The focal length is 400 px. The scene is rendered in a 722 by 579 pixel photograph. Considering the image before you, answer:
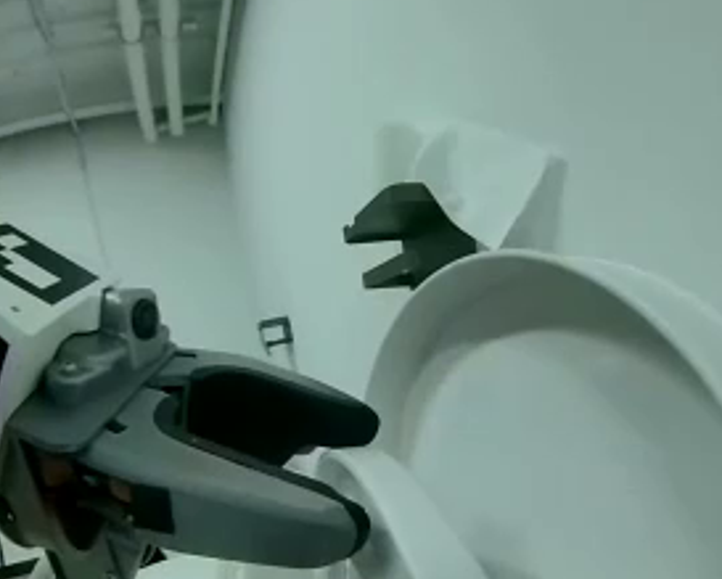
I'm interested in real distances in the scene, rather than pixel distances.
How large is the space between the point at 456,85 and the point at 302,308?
3.164 feet

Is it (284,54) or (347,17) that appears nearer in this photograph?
(347,17)

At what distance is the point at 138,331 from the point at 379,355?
0.536 feet

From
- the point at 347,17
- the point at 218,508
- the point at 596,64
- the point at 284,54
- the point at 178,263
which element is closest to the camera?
the point at 218,508

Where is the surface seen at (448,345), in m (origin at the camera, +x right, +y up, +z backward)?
(0.055, -0.034, -0.245)

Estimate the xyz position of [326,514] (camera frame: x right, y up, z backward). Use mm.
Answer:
(-13, -71, -114)

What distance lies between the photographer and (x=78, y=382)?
12.9 centimetres

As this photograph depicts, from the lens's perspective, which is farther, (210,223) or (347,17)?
(210,223)

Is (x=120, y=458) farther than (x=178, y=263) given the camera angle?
No

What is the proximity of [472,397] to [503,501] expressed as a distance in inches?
2.53

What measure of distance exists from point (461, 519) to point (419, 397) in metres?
0.093

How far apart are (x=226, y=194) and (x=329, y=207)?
1.996m

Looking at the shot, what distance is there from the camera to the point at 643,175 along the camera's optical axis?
0.840 ft

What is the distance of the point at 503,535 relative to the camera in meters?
0.187

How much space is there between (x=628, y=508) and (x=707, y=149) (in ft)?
0.782

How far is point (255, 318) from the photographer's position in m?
2.579

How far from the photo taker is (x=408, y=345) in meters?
0.268

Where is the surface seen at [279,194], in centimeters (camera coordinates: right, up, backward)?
(-28.8, 33.7, -143.4)

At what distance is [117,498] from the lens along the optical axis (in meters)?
0.115

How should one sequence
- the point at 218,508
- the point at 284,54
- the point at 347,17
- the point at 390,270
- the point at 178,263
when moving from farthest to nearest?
the point at 178,263 → the point at 284,54 → the point at 347,17 → the point at 390,270 → the point at 218,508

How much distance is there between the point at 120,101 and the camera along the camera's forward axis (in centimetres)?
245.2

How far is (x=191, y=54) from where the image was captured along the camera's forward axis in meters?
2.215

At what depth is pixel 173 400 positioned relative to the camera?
0.496ft
